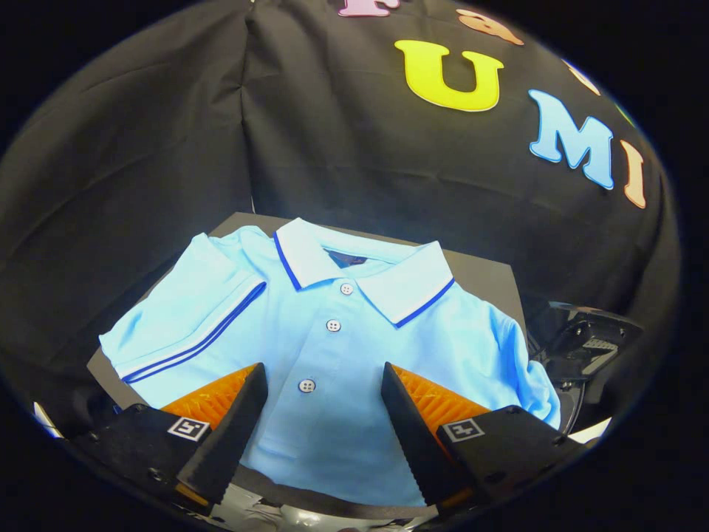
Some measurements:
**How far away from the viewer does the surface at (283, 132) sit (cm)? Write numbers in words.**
Sixty-two centimetres

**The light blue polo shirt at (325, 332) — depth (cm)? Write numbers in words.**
Sixteen centimetres

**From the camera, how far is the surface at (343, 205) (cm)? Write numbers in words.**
Eighty-one centimetres

